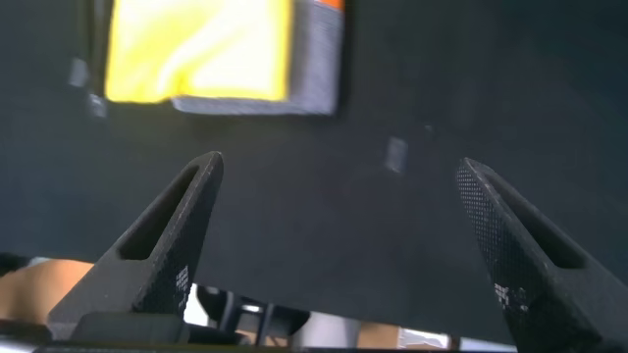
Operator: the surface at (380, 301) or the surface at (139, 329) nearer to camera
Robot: surface at (139, 329)
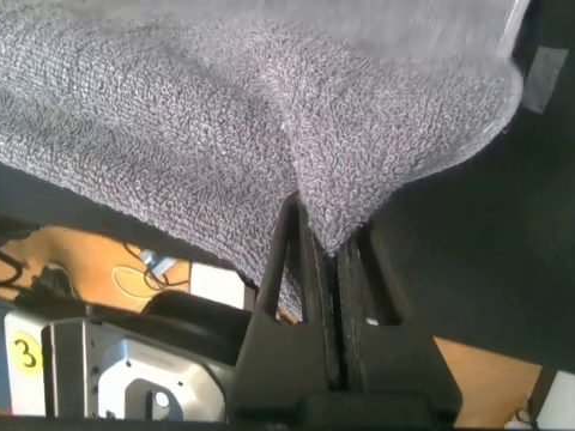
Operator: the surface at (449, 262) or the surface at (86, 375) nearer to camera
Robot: surface at (449, 262)
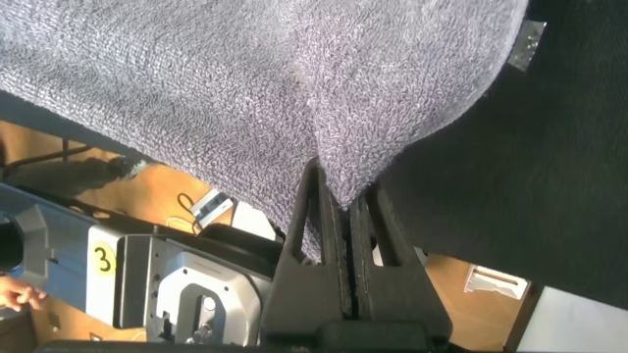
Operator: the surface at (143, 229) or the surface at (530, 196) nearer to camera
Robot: surface at (530, 196)
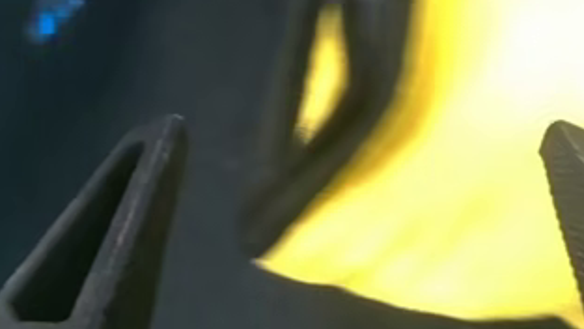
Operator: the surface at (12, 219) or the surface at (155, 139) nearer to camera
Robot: surface at (155, 139)
